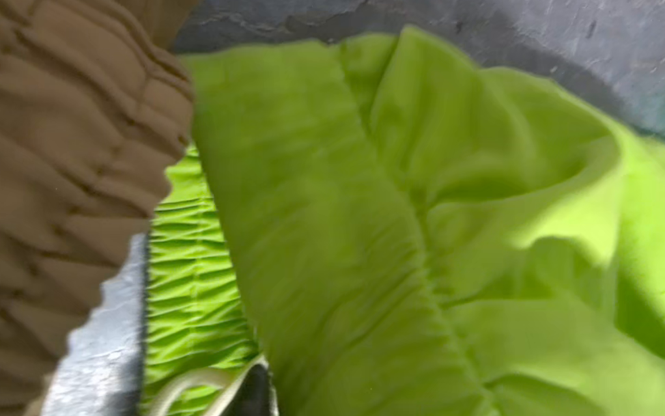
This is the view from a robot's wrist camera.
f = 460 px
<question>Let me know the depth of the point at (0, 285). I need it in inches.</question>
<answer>Roughly 2.3 in.</answer>
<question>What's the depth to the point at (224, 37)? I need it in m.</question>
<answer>0.136 m, roughly.</answer>
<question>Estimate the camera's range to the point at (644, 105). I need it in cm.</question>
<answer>Its depth is about 31.3 cm.</answer>
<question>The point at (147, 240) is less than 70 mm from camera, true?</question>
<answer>no</answer>
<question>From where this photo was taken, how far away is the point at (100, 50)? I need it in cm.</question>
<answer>Looks like 6.7 cm.</answer>
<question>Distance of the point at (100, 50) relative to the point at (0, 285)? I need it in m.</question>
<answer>Around 0.033 m.</answer>
